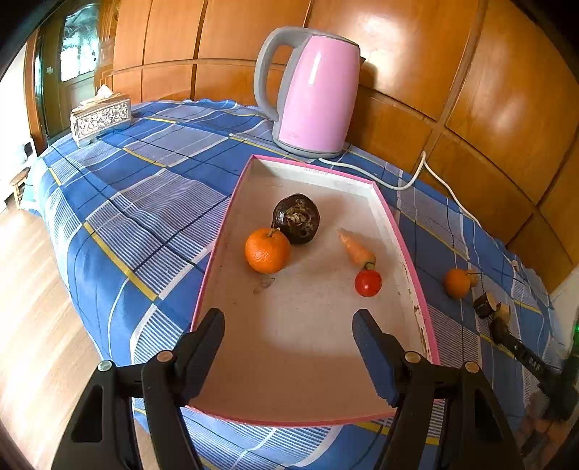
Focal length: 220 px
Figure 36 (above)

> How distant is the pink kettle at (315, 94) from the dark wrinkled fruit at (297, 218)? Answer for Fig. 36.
25.1 centimeters
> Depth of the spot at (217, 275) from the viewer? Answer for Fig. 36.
18.1 centimeters
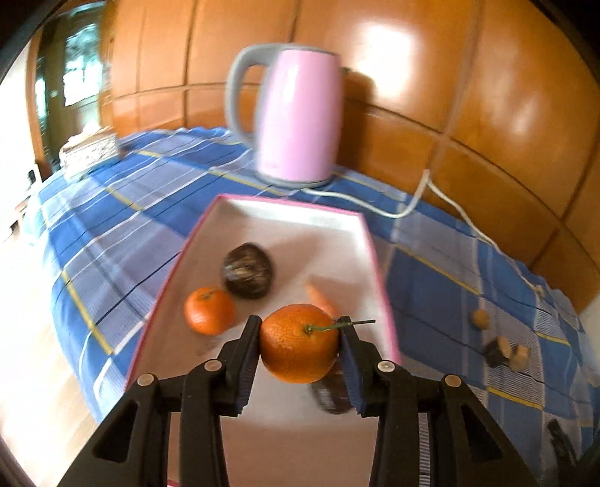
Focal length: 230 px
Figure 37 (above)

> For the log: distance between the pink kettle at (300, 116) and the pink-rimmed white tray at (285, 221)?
16.4 centimeters
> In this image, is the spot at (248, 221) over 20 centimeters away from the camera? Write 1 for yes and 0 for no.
1
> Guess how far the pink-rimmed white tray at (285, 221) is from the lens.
29.7 centimeters
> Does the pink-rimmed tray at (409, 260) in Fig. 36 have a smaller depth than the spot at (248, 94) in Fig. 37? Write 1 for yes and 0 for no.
1
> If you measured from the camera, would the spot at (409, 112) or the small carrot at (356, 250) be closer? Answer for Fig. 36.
the small carrot at (356, 250)
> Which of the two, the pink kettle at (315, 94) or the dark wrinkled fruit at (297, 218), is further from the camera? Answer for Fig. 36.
the pink kettle
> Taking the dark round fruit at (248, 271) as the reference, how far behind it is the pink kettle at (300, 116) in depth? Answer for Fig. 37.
10.7 centimeters
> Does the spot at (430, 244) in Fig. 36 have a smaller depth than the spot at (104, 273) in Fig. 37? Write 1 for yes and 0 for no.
0
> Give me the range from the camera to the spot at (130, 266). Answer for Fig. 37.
21.0 centimeters
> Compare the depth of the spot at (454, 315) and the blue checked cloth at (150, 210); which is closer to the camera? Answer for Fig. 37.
the spot at (454, 315)
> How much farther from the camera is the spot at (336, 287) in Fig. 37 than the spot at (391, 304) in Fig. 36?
3.2 centimeters
